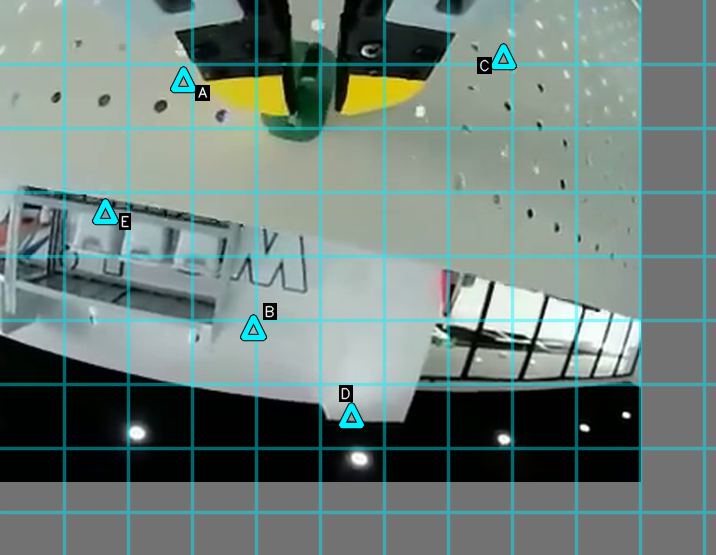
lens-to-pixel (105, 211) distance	6 ft
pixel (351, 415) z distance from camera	9 ft
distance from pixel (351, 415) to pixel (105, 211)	8 ft
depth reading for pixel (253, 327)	8 ft
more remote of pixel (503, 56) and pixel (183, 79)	Pixel (503, 56)
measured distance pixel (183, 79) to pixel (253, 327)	8 ft
